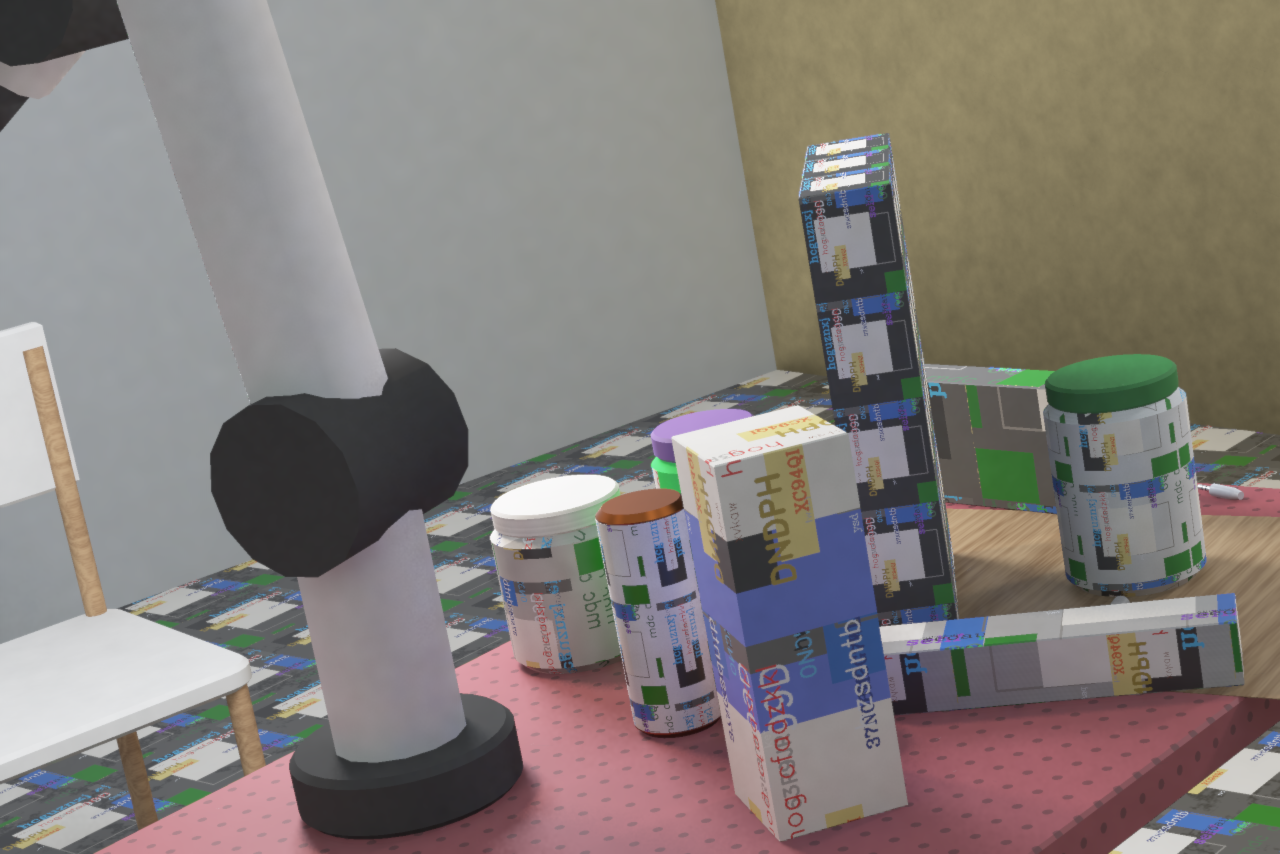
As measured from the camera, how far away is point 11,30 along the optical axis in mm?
1403

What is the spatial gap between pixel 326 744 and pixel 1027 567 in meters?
0.468

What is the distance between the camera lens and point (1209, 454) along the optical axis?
182.04 inches

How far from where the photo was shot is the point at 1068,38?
15.746 feet

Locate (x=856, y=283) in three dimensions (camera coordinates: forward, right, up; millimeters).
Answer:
(1408, 122, 81)

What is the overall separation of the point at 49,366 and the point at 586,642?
1.825 meters

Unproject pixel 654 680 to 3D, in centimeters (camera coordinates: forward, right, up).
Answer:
(140.1, 0.8, -14.2)

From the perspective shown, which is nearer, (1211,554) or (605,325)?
(1211,554)

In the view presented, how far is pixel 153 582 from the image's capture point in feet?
16.241

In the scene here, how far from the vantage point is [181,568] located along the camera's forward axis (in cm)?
498.4

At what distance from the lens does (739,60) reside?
5.621 meters

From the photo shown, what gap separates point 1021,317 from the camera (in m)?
5.130

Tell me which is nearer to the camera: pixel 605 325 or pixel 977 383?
pixel 977 383

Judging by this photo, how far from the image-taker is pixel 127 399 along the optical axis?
4.878 meters

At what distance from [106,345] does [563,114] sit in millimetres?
1163

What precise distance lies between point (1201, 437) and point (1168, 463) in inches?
131.58
